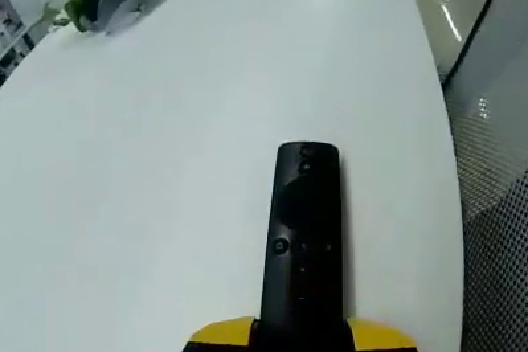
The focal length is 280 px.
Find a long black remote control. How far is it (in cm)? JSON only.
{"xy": [298, 335], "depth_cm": 9.7}
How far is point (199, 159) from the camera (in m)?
0.192
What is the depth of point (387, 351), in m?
0.078
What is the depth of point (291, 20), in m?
0.286
